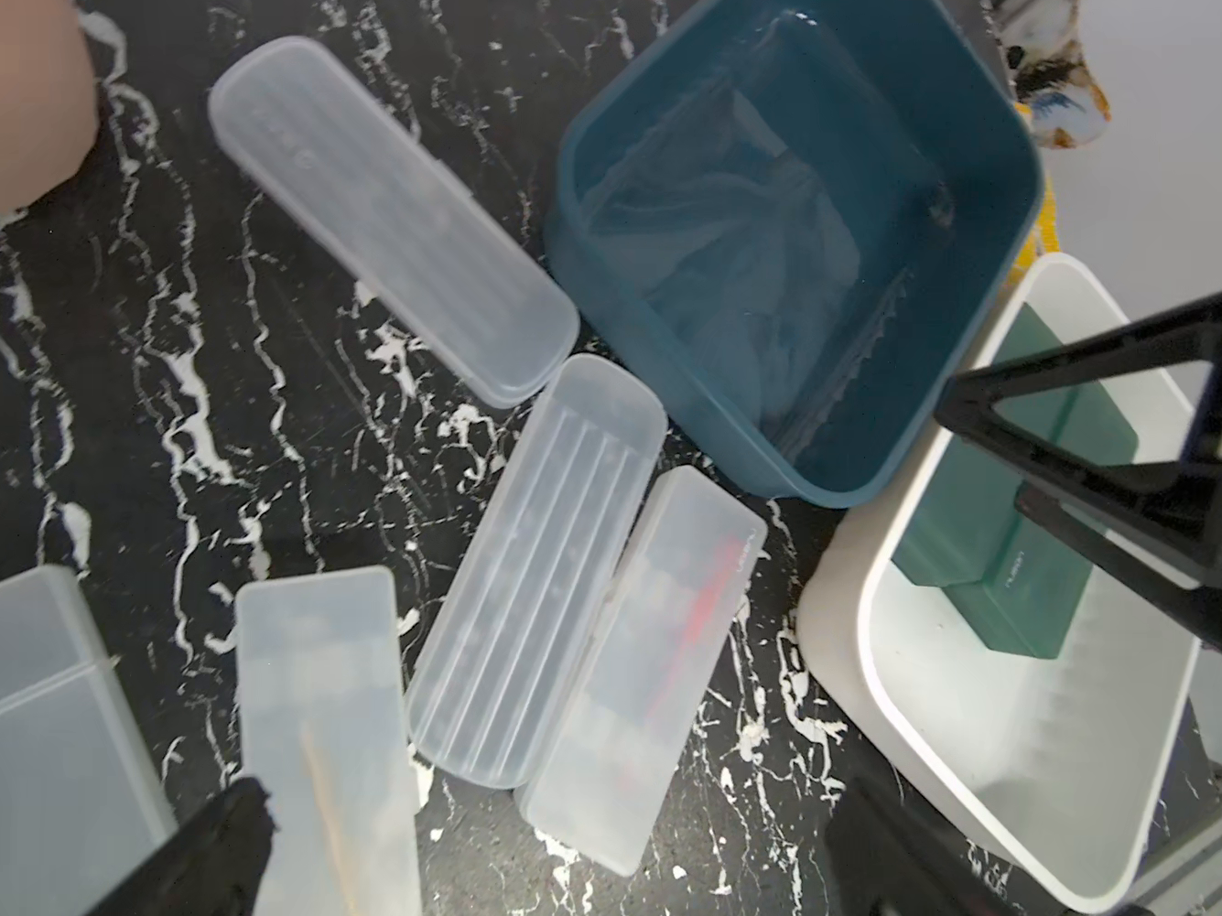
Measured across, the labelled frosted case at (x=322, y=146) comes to 7.7 centimeters.
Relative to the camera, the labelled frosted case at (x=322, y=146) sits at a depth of 31.9 centimeters.
